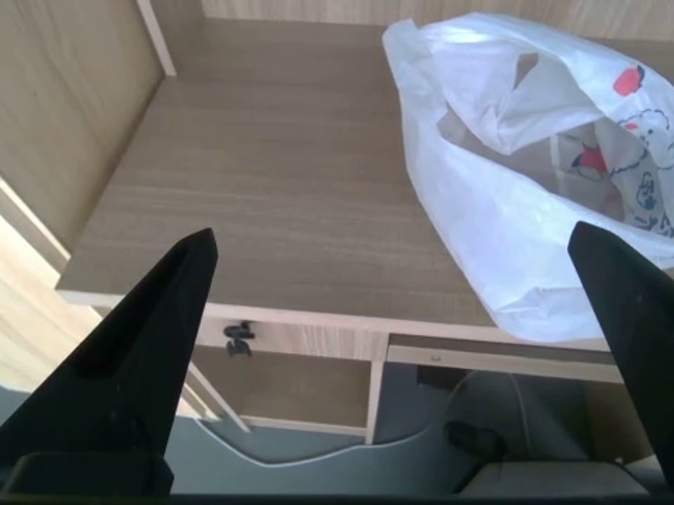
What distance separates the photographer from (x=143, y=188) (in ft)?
1.671

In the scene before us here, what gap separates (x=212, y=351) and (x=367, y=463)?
0.464 m

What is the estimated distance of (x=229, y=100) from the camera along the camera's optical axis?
1.949ft

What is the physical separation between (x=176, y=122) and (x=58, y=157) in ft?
0.478

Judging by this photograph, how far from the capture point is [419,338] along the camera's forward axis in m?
0.505

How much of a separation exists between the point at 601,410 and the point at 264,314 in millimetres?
886

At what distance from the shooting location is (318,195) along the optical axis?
0.502 m

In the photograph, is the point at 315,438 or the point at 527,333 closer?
the point at 527,333

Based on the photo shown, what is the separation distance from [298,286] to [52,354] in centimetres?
55.5

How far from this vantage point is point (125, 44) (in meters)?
0.544

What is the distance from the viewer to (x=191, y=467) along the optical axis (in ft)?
3.288

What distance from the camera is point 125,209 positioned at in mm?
494

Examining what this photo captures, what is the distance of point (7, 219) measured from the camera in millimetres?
430

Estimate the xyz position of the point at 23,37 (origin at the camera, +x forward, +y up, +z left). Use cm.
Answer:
(41.2, 18.7, 27.2)

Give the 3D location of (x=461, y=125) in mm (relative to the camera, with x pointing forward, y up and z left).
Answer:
(488, 133, -131)

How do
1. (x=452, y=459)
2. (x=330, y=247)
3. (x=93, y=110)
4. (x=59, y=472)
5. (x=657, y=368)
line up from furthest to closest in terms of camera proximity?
(x=452, y=459) → (x=93, y=110) → (x=330, y=247) → (x=657, y=368) → (x=59, y=472)

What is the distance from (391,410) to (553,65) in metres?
0.827

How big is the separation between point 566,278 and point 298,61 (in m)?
0.475

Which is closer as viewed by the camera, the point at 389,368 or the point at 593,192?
the point at 593,192

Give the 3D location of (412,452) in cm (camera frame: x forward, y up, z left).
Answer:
(100.8, -44.0, -16.6)

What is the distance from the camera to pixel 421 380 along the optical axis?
3.609 ft

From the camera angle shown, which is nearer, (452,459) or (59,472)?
(59,472)

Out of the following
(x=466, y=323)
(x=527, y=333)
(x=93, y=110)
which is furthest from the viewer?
(x=93, y=110)
